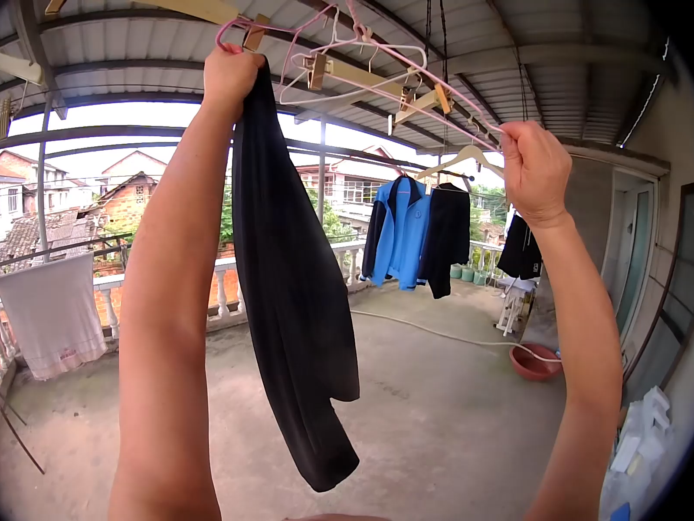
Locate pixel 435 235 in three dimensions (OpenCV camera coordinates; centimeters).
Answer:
(66.1, -18.3, 191.3)

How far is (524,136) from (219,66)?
0.311 meters

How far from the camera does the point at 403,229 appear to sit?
1.803 metres

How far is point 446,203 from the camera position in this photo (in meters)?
2.034

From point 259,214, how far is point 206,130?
10.4 centimetres

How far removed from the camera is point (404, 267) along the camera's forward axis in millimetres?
1859

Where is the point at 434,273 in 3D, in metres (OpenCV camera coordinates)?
(0.656, 0.099, 1.929)

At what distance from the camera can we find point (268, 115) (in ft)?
0.841

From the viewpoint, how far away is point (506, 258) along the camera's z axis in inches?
82.59

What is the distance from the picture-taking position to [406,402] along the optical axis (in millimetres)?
1944

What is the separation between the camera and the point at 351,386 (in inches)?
13.29

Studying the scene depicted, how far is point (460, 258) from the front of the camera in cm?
208.7

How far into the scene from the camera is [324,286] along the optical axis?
0.291 m

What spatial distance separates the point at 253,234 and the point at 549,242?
31.9 cm

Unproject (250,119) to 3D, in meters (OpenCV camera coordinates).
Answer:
(-0.103, -0.157, 0.252)
